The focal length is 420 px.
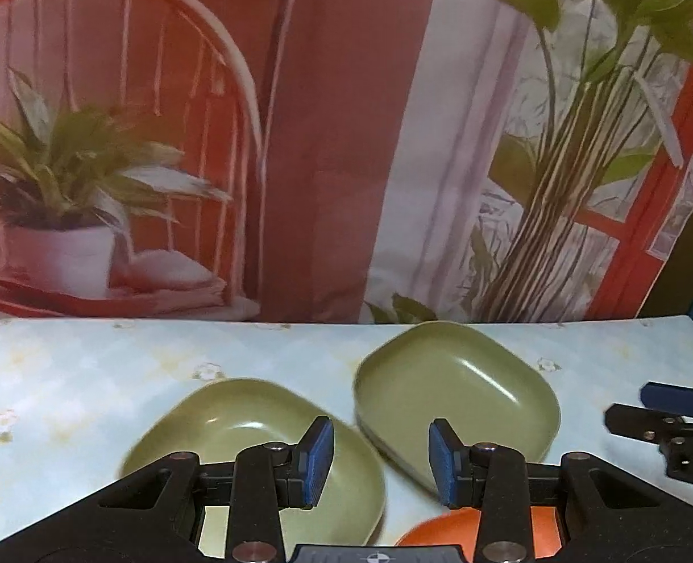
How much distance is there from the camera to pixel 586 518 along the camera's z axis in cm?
5.8

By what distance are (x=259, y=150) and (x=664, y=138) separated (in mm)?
410

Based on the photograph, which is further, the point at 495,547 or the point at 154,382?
the point at 154,382

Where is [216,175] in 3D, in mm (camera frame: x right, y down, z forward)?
(-113, -94, 354)

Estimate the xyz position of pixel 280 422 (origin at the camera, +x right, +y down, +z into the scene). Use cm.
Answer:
(-4.5, 9.3, 27.3)

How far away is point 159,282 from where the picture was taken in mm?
412

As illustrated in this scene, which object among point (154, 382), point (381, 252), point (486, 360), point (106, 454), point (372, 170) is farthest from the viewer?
point (381, 252)

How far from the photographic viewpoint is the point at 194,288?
425 millimetres

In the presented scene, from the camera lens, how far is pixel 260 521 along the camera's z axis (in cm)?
6.6

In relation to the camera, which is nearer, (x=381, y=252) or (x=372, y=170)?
(x=372, y=170)

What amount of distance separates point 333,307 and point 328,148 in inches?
7.12

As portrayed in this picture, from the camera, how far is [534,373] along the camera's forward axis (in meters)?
0.32

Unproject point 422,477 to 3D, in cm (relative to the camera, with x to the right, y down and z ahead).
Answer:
(4.7, 12.4, 24.7)

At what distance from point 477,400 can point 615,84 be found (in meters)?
0.32

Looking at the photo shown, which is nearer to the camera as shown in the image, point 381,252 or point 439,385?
point 439,385

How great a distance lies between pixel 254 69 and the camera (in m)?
0.30

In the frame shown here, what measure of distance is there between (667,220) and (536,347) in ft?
0.81

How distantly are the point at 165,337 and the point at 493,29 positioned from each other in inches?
14.83

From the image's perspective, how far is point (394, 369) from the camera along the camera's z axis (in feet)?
1.06

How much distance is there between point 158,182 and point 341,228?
17.7cm

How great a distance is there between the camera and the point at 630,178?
37.2 cm

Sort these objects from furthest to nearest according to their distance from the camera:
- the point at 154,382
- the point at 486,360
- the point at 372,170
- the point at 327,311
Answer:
the point at 327,311 → the point at 372,170 → the point at 486,360 → the point at 154,382

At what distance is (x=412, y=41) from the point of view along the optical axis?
295 mm
